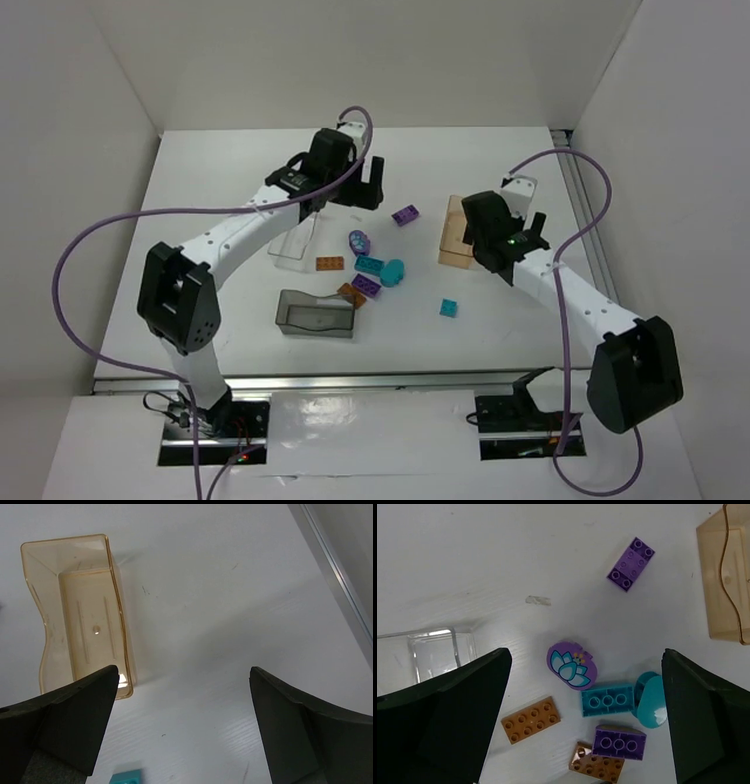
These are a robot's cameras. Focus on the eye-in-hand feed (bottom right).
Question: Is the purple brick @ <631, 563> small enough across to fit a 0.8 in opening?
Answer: nope

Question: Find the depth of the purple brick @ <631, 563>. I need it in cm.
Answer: About 31.6 cm from the camera.

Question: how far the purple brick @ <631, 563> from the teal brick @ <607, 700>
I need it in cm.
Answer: Roughly 16.6 cm in a straight line.

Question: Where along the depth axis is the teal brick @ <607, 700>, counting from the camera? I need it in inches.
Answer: Maybe 12.3 in.

